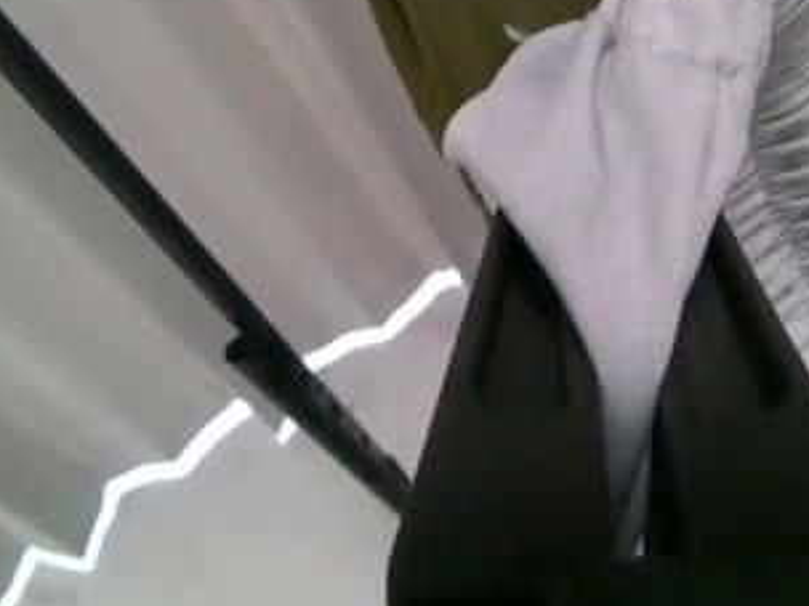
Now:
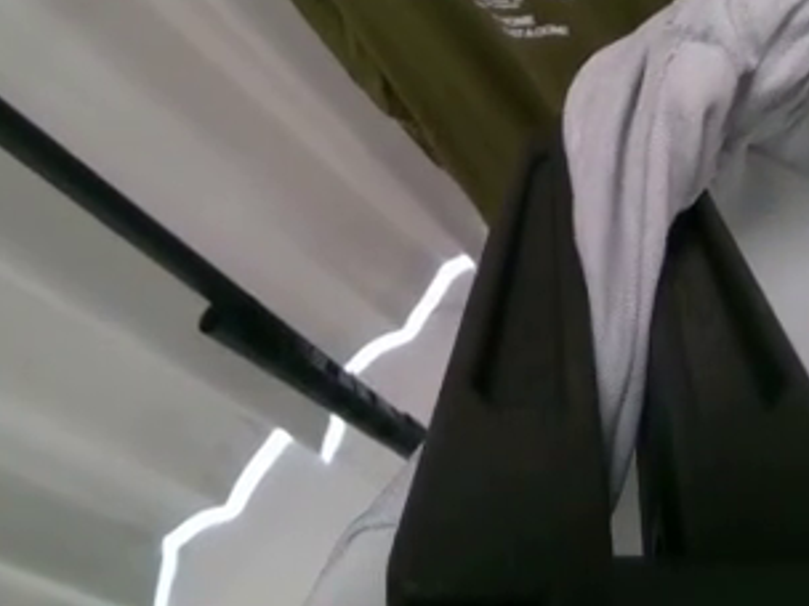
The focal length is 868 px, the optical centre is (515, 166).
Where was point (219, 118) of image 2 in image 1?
[257, 99]
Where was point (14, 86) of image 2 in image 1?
[70, 32]
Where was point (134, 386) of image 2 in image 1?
[116, 335]
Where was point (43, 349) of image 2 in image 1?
[39, 284]
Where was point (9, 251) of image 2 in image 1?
[28, 186]
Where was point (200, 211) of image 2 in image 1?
[218, 183]
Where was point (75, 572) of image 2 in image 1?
[19, 499]
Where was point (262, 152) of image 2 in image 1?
[289, 139]
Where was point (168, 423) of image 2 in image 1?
[140, 376]
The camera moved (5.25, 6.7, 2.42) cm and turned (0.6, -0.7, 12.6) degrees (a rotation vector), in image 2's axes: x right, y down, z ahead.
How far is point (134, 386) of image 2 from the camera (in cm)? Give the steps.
Match in image 1: (116, 335)
Lens distortion: small
With the camera's turn undone = (116, 335) rotated by (-0.6, 0.7, -12.6) degrees = (175, 425)
Parallax in x = 175 - 134 = 41 px
Pixels from centre = 175 - 515 = -340 px
Depth = (focal length * move right - pixels from centre * move ahead) / parallax = (868 * 5.25 - (-340) * 2.42) / 41 = (4557 - (-822.8)) / 41 = 5379.8 / 41 = 131.2 cm
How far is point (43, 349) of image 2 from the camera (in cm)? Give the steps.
Match in image 1: (39, 284)
Lens distortion: small
With the camera's turn undone = (39, 284) rotated by (-0.6, 0.7, -12.6) degrees = (90, 392)
Parallax in x = 90 - 43 = 47 px
Pixels from centre = 90 - 515 = -425 px
Depth = (focal length * move right - pixels from centre * move ahead) / parallax = (868 * 5.25 - (-425) * 2.42) / 47 = (4557 - (-1028.5)) / 47 = 5585.5 / 47 = 118.8 cm
